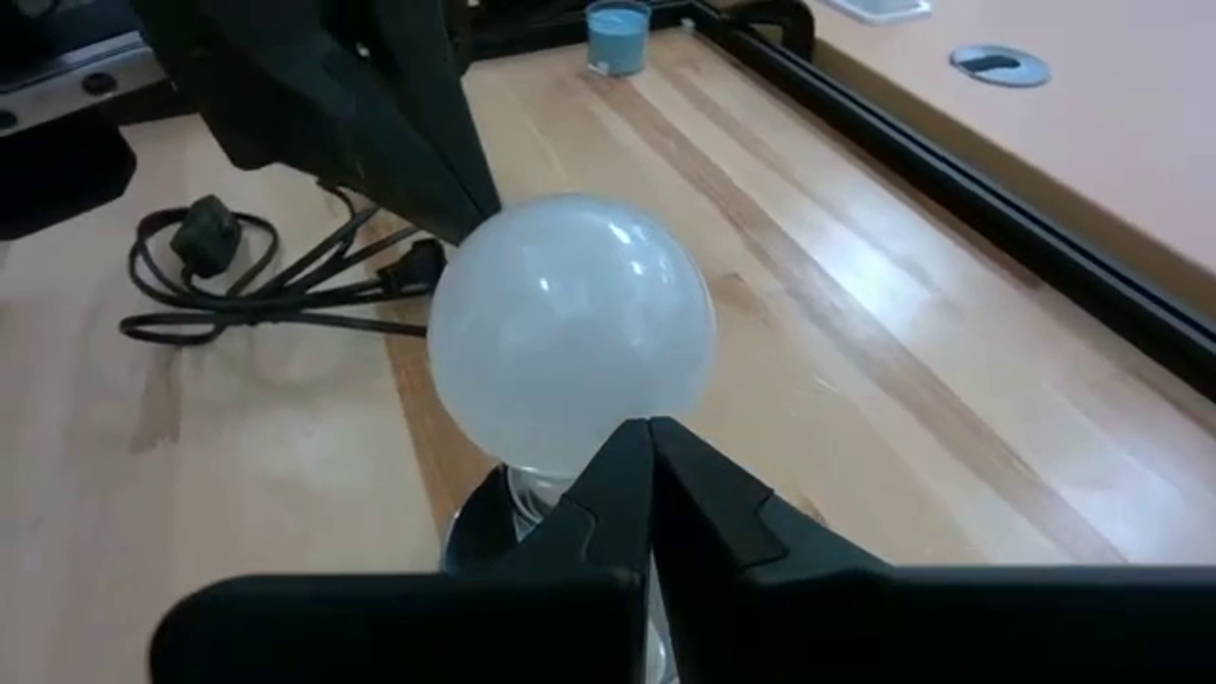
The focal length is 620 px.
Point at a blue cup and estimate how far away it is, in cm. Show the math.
Position in the image: (610, 38)
Opposite edges: (588, 38), (646, 38)
Apparent span = 646 - 588 = 58 px
Actual span ~ 4.6 cm
Depth = focal length * actual span / apparent span = 620 * 4.6 / 58 = 49.2 cm
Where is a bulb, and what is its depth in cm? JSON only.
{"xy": [572, 306], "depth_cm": 12.4}
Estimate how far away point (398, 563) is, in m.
0.226
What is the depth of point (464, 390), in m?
0.130
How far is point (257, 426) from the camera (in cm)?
26.5
